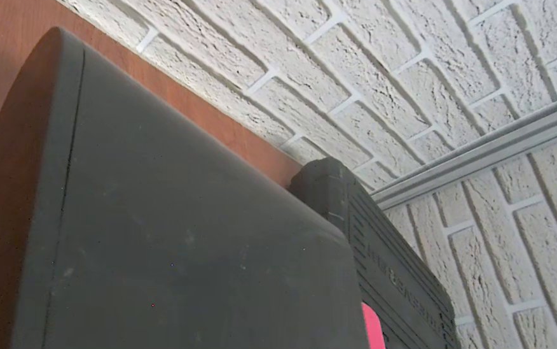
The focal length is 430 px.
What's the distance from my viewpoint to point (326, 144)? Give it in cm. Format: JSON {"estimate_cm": 78.5}
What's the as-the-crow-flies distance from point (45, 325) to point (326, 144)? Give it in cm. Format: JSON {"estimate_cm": 71.4}
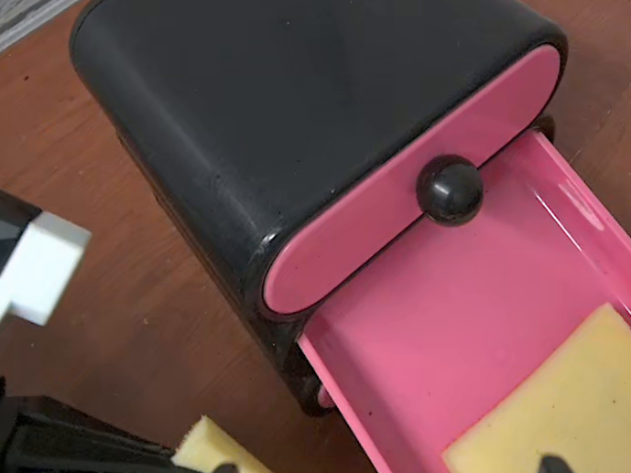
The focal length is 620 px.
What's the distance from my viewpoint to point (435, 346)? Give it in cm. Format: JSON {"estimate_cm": 32.2}
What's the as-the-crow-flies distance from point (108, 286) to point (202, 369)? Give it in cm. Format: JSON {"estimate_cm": 9.9}
